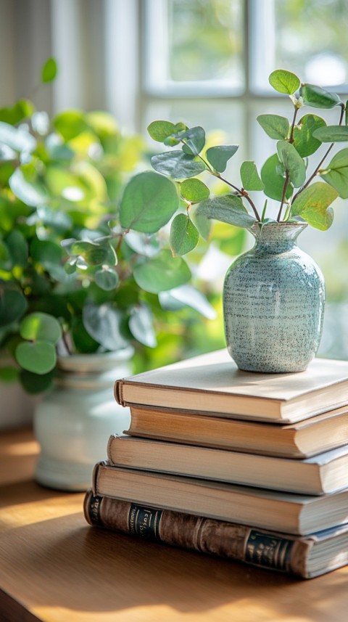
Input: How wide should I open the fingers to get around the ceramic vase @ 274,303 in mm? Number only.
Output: 94
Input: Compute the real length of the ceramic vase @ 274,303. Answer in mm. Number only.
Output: 140
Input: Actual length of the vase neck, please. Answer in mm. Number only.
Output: 51
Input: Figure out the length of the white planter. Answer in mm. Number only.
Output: 155
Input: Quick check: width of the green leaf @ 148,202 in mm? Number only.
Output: 54
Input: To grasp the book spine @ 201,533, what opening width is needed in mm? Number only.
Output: 28
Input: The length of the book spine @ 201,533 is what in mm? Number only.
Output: 207
